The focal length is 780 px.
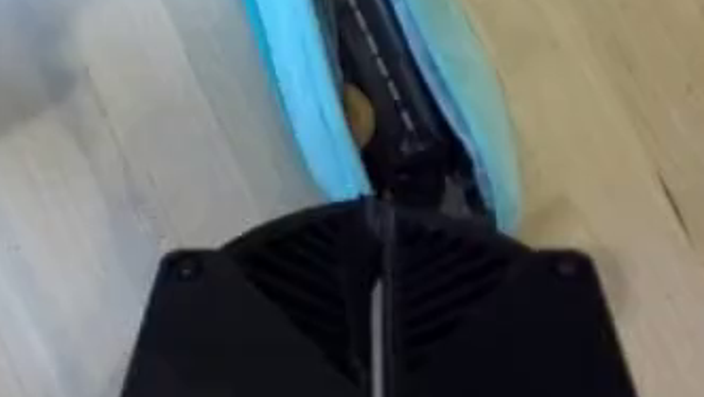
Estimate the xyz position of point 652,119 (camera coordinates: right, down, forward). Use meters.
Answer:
(0.147, -0.039, 0.375)

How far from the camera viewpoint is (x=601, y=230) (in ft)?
1.223

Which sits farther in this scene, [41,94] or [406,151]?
[41,94]

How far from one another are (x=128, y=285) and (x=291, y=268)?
0.722 feet

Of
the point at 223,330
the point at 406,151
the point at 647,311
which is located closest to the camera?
the point at 223,330

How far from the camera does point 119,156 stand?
14.70 inches

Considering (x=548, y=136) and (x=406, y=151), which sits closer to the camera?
(x=406, y=151)

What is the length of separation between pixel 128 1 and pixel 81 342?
164 millimetres

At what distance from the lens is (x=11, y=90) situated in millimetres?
375

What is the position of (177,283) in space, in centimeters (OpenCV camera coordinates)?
(-3.6, 1.7, 16.4)

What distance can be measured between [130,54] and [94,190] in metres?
0.068

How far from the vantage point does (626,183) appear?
1.226ft

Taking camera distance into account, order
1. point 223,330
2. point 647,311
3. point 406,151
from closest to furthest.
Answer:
point 223,330
point 406,151
point 647,311

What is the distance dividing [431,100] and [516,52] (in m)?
0.065

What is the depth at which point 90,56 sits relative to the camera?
0.375 m

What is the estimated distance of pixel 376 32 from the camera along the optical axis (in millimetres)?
341

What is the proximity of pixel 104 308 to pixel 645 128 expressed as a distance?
0.895ft

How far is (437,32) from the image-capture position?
283mm

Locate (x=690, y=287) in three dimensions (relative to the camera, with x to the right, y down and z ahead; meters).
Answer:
(0.162, 0.043, 0.372)

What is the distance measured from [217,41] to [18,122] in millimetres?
102

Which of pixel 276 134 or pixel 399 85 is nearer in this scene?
pixel 399 85

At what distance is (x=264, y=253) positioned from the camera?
0.175 m

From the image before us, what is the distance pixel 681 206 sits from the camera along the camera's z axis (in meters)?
0.373
